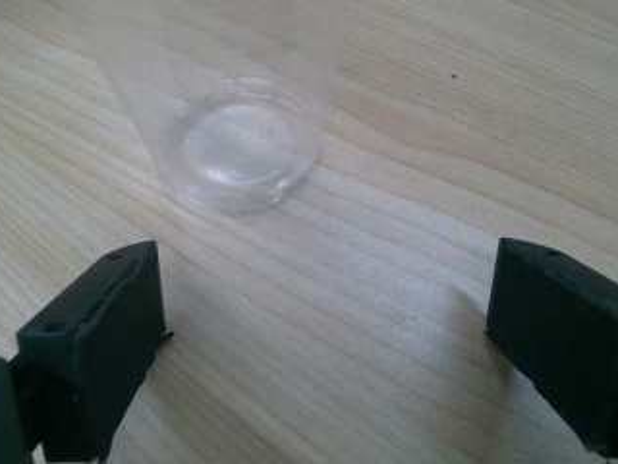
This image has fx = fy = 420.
The depth of point 543,173 is 12.8 cm.
The camera sees point 255,339 at a depth of 10.0 cm.
The Euclidean distance from point 543,173 to point 103,192 measures 13.0 cm.
Relative to the camera, point 425,124 sits at a depth of 13.5 cm.
From the camera's viewpoint, the farther of point 423,29 and point 66,145 is point 423,29.
